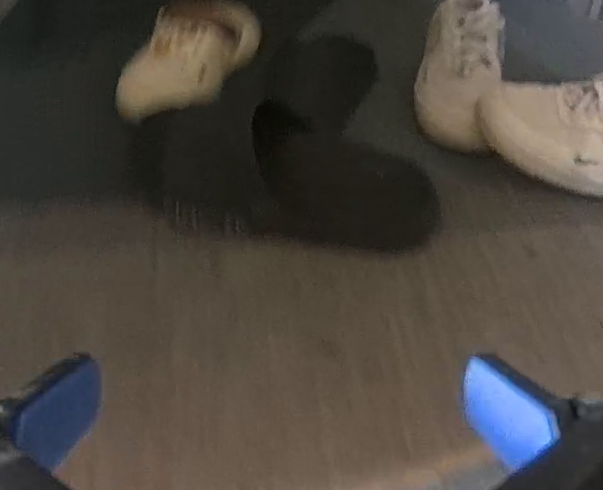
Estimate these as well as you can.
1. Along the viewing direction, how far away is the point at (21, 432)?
~91 millimeters
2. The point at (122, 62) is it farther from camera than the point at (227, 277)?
yes
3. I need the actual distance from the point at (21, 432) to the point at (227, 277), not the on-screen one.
~414 millimeters
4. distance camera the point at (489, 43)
~670 millimeters
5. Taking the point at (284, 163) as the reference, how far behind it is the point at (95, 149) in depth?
~86 millimeters
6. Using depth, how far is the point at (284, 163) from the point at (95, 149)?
~222 millimeters
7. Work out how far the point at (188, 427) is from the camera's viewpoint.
~403 millimeters
